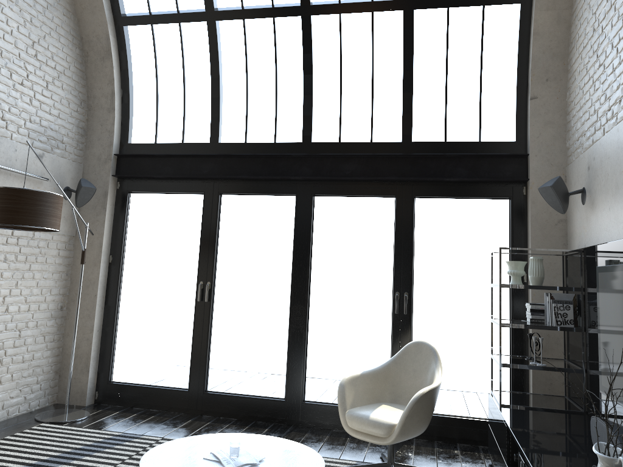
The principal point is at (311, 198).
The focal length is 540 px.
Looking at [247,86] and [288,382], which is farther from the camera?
[247,86]

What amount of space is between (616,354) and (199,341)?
12.4 ft

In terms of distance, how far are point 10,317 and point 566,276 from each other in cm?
489

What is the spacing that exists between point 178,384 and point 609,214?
530 centimetres

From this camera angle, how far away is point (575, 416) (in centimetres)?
369

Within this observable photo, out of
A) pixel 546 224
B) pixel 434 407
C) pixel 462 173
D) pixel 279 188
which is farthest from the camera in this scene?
pixel 279 188

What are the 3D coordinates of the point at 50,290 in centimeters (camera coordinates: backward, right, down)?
(-543, -264, 93)

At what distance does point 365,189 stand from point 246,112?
1.52 meters

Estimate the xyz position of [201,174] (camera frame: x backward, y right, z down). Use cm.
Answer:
(-570, -117, -26)

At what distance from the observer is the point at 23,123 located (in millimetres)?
5029

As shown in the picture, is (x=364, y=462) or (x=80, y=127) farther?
(x=80, y=127)

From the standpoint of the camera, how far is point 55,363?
18.1 feet

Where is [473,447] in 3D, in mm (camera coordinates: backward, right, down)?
(-4749, 1425, 2195)

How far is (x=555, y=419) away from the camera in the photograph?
3.58 metres

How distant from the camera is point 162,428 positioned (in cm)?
485

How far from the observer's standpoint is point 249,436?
369 centimetres

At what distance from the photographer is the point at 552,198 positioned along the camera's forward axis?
14.0 feet

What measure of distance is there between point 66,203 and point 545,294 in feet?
15.3

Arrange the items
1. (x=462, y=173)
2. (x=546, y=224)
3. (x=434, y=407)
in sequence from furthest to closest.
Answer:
(x=462, y=173)
(x=546, y=224)
(x=434, y=407)

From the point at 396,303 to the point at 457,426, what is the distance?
1202mm

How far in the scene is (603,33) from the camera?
3.90 m

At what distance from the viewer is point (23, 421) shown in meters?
4.86

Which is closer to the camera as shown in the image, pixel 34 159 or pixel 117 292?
pixel 34 159
